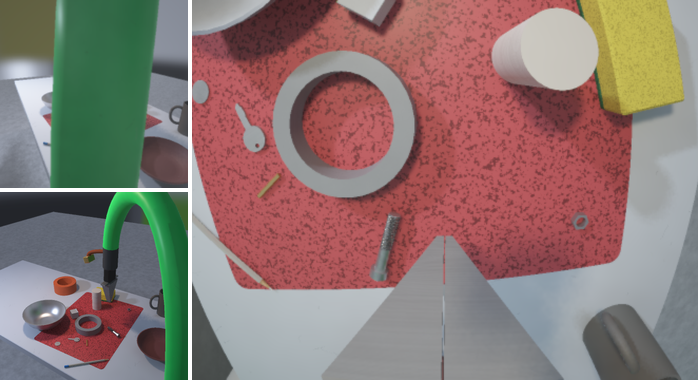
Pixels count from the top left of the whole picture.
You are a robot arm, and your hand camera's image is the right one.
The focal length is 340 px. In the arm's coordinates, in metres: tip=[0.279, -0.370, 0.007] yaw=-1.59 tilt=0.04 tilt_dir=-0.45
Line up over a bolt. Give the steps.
Bolt: at (385, 248)
Going straight down, the gripper lands at: (443, 184)
Gap right in the picture: about -0.045 m
Gap up in the picture: about -0.050 m
Picture right, in the arm's axes = (cos(yaw), sin(yaw)) = (cos(-1.59), sin(-1.59)) = (-0.019, -1.000)
Picture up, in the arm's axes = (-sin(yaw), cos(yaw)) = (1.000, -0.019)
Move = gap right * picture right + gap up * picture up = -0.045 * (-0.019, -1.000) + (-0.050) * (1.000, -0.019) = (-0.049, 0.046) m
Target = tip + move = (0.279, -0.370) + (-0.049, 0.046) = (0.230, -0.324) m
Length of the move = sqrt((-0.049)^2 + 0.046^2) = 0.067 m
Already lined up (within 0.02 m)? 0.067 >= 0.02, so no
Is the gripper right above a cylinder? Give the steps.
Cylinder: at (547, 51)
Going straight down, the gripper lands at: (443, 184)
Gap right in the picture: about 0.047 m
Gap up in the picture: about 0.096 m
Picture right, in the arm's axes = (cos(yaw), sin(yaw)) = (cos(-1.59), sin(-1.59)) = (-0.019, -1.000)
Picture up, in the arm's axes = (-sin(yaw), cos(yaw)) = (1.000, -0.019)
Move = gap right * picture right + gap up * picture up = 0.047 * (-0.019, -1.000) + 0.096 * (1.000, -0.019) = (0.095, -0.049) m
Target = tip + move = (0.279, -0.370) + (0.095, -0.049) = (0.374, -0.419) m
Length of the move = sqrt(0.095^2 + (-0.049)^2) = 0.107 m
Lined up (within 0.02 m)? 0.107 >= 0.02, so no
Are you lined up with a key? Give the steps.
Key: at (251, 132)
Going straight down, the gripper lands at: (443, 184)
Gap right in the picture: about -0.155 m
Gap up in the picture: about 0.045 m
Picture right, in the arm's axes = (cos(yaw), sin(yaw)) = (cos(-1.59), sin(-1.59)) = (-0.019, -1.000)
Picture up, in the arm's axes = (-sin(yaw), cos(yaw)) = (1.000, -0.019)
Move = gap right * picture right + gap up * picture up = -0.155 * (-0.019, -1.000) + 0.045 * (1.000, -0.019) = (0.048, 0.154) m
Target = tip + move = (0.279, -0.370) + (0.048, 0.154) = (0.327, -0.216) m
Length of the move = sqrt(0.048^2 + 0.154^2) = 0.161 m
Lined up (within 0.02 m)? 0.161 >= 0.02, so no
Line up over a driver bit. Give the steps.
Driver bit: at (269, 185)
Going straight down, the gripper lands at: (443, 184)
Gap right in the picture: about -0.144 m
Gap up in the picture: about 0.000 m
Picture right, in the arm's axes = (cos(yaw), sin(yaw)) = (cos(-1.59), sin(-1.59)) = (-0.019, -1.000)
Picture up, in the arm's axes = (-sin(yaw), cos(yaw)) = (1.000, -0.019)
Move = gap right * picture right + gap up * picture up = -0.144 * (-0.019, -1.000) + 0.000 * (1.000, -0.019) = (0.003, 0.144) m
Target = tip + move = (0.279, -0.370) + (0.003, 0.144) = (0.282, -0.226) m
Length of the move = sqrt(0.003^2 + 0.144^2) = 0.144 m
Already lined up (within 0.02 m)? 0.144 >= 0.02, so no
